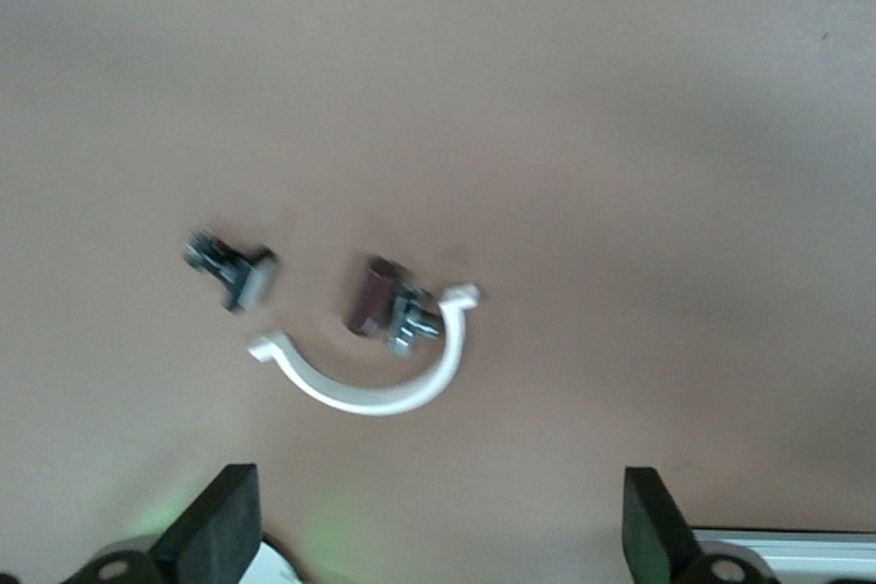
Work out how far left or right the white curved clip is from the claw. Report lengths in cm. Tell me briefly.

Around 6.4 centimeters to the left.

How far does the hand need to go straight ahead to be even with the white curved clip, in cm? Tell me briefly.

Approx. 37.3 centimeters.

